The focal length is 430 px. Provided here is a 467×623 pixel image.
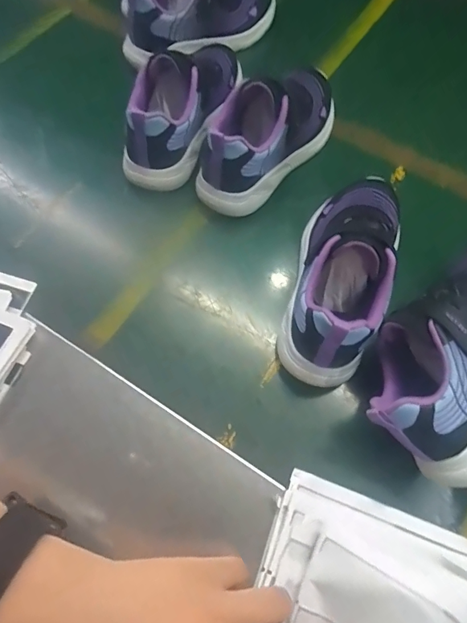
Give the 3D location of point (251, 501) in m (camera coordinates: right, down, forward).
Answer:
(0.013, 0.141, 0.314)

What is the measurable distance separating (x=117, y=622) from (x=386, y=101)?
0.63 metres

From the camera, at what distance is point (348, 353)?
1.110ft

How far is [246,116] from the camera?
1.390ft

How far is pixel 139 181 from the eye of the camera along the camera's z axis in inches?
17.52

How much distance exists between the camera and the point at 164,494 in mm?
313

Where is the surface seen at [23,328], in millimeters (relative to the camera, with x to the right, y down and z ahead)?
(-169, 14, 343)

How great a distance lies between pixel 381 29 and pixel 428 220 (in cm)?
31.4

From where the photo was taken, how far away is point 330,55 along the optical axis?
55.9 centimetres

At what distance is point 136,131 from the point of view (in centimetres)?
40.2

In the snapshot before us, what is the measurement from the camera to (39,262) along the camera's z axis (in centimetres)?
62.3

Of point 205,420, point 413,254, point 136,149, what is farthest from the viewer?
point 413,254

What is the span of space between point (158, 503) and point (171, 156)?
318 mm

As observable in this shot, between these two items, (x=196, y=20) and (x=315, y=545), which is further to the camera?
(x=196, y=20)

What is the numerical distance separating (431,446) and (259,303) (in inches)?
10.07

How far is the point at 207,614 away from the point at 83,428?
163mm

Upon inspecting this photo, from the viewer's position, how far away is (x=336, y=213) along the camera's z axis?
40.3cm

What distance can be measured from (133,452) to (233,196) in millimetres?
254

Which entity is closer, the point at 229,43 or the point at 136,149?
the point at 136,149

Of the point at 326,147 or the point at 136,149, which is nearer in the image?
the point at 136,149

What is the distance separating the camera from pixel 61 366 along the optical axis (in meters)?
0.34

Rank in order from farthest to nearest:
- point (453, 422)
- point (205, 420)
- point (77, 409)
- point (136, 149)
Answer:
point (136, 149), point (205, 420), point (77, 409), point (453, 422)

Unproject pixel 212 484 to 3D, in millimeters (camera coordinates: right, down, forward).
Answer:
(-15, 129, 317)
